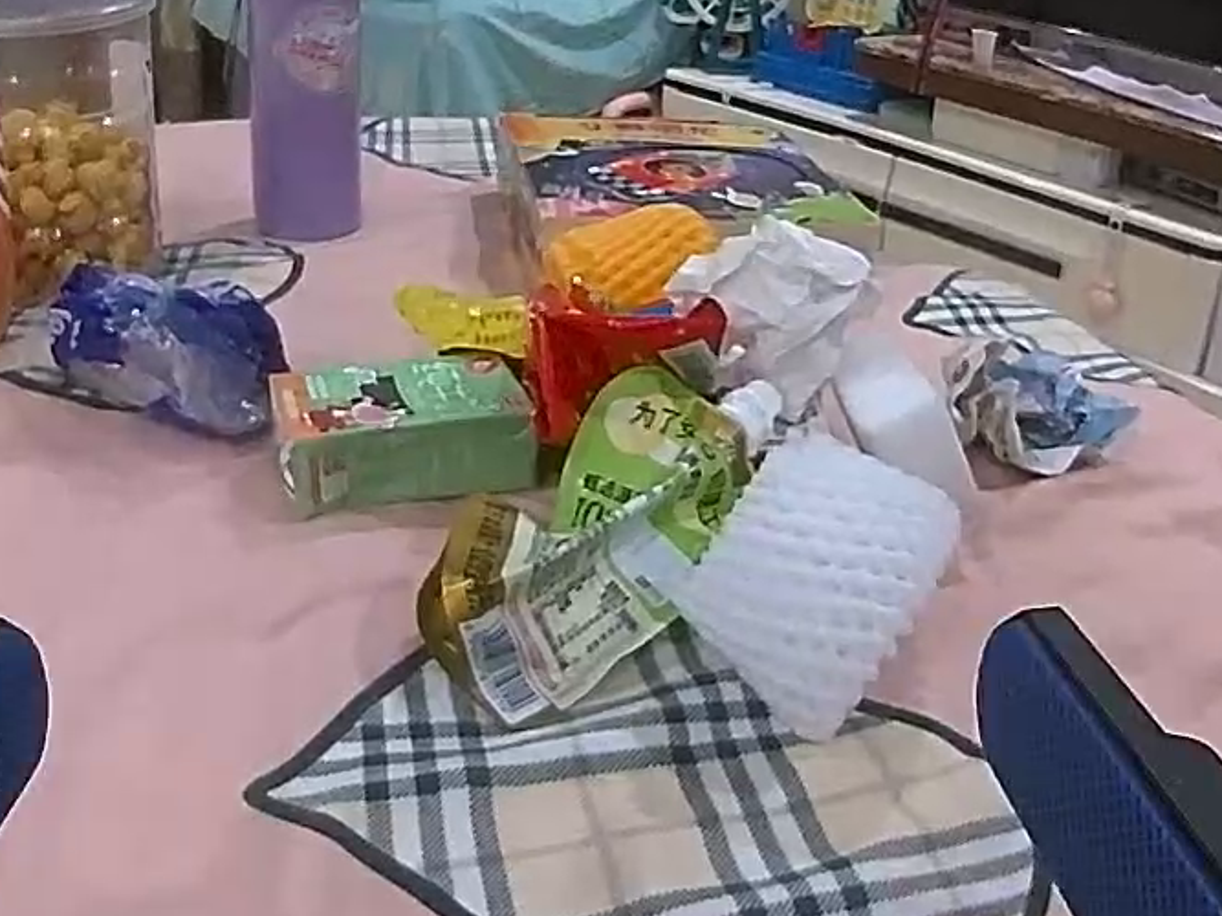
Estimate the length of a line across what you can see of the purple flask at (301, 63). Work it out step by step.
Physical span ≈ 6.2 cm
Endpoints: (245, 64), (359, 63)
Span in the image = √((359 - 245)² + (64 - 63)²) = 114 px
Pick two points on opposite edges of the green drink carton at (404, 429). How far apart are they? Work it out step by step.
Physical span ≈ 5.1 cm
Endpoints: (398, 360), (412, 502)
Span in the image = √((412 - 398)² + (502 - 360)²) = 143 px
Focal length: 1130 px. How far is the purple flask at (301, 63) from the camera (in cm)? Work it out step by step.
Depth = focal length × physical span / span in the image = 1130 × 6.2 / 114 = 61.5 cm
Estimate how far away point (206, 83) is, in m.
2.645
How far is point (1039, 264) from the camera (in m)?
1.544
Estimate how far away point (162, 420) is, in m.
0.413
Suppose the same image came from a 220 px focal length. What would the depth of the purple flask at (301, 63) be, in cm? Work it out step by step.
Depth = focal length × physical span / span in the image = 220 × 6.2 / 114 = 12.0 cm
